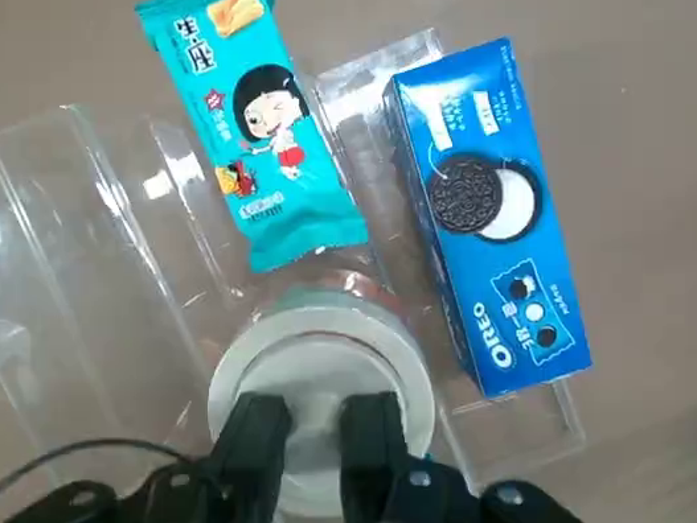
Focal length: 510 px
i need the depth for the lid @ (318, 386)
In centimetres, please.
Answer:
Approximately 15.7 centimetres.
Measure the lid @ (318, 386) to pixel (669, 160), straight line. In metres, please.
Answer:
About 0.307 metres, straight-line.
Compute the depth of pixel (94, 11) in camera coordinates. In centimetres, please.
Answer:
The camera is 31.4 centimetres from pixel (94, 11).
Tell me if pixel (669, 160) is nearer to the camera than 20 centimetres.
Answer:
no
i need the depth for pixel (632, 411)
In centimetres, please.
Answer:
About 36.4 centimetres.
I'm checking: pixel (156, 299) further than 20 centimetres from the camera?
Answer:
yes
